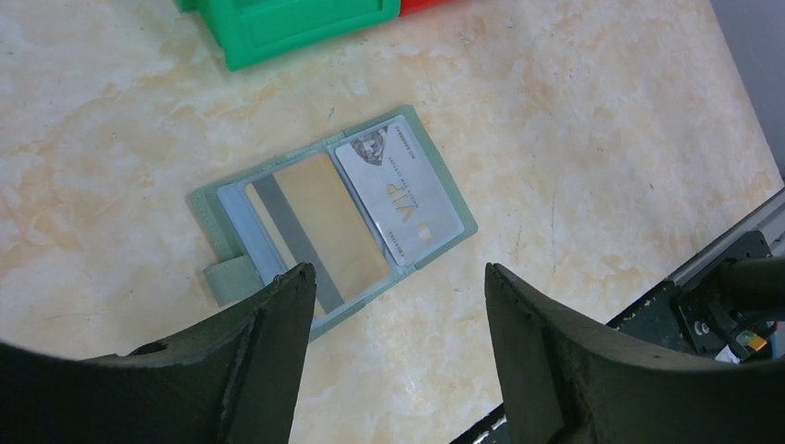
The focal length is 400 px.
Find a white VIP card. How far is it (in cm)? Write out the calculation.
Position in the image: (382, 157)
Endpoints: (367, 132), (434, 251)
Apparent span = √((434 - 367)² + (251 - 132)²) = 137 px
Physical span ≈ 9.1 cm
Distance = focal length · physical span / apparent span = 400 · 9.1 / 137 = 26.6 cm
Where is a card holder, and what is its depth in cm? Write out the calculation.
Position in the image: (350, 205)
Endpoints: (208, 282), (455, 183)
Apparent span = √((455 - 208)² + (282 - 183)²) = 266 px
Physical span ≈ 16.9 cm
Distance = focal length · physical span / apparent span = 400 · 16.9 / 266 = 25.4 cm
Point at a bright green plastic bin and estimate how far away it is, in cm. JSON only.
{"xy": [260, 28], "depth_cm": 21.1}
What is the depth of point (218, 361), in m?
0.070
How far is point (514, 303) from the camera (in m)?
0.110
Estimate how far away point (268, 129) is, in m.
0.242
